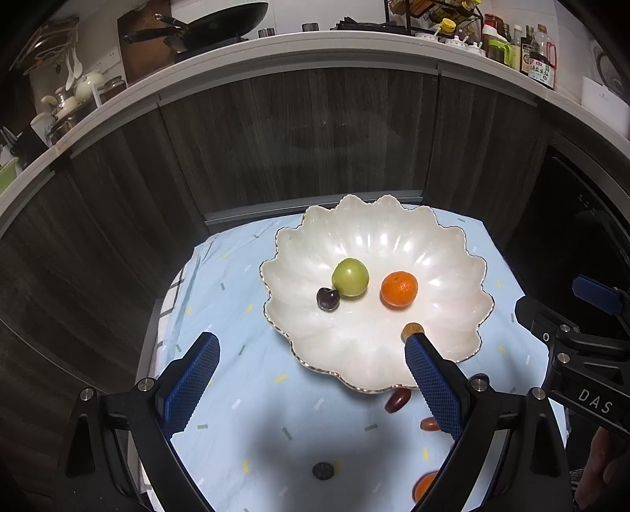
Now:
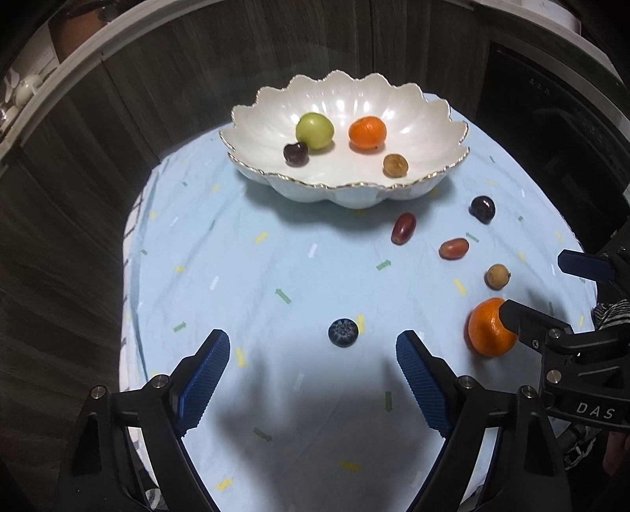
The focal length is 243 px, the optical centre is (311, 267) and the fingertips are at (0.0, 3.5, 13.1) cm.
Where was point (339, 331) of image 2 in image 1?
[320, 471]
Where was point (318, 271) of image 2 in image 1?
[318, 422]
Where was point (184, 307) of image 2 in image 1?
[208, 414]
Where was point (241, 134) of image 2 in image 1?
[282, 265]
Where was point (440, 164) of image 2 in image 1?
[453, 343]
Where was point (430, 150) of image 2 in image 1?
[452, 316]
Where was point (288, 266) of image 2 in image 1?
[296, 412]
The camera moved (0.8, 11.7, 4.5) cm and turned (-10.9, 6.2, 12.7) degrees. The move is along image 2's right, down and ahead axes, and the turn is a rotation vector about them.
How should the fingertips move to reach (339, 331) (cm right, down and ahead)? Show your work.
Same point in image 1: (320, 471)
Lens distortion: too large to triangulate
Depth ≈ 17.1 cm
Right of the camera = (x − centre x) × depth ÷ focal length = (339 − 311) × 17.1 ÷ 243 = 2.0 cm
Down from the camera = (y − centre y) × depth ÷ focal length = (331 − 267) × 17.1 ÷ 243 = 4.5 cm
From the fingertips = (right, down, depth) − fingertips = (2.0, 4.5, 17.1) − (0.0, 3.5, 13.1) = (2.0, 1.0, 4.0) cm
Between the fingers? no
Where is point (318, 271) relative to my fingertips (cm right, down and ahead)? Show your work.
Same point in image 1: (318, 422)
Lens distortion: too large to triangulate
Depth ≈ 20.8 cm
Right of the camera = (x − centre x) × depth ÷ focal length = (318 − 311) × 20.8 ÷ 243 = 0.6 cm
Down from the camera = (y − centre y) × depth ÷ focal length = (271 − 267) × 20.8 ÷ 243 = 0.3 cm
From the fingertips = (right, down, depth) − fingertips = (0.6, 0.3, 20.8) − (0.0, 3.5, 13.1) = (0.6, -3.2, 7.7) cm
Between the fingers? no
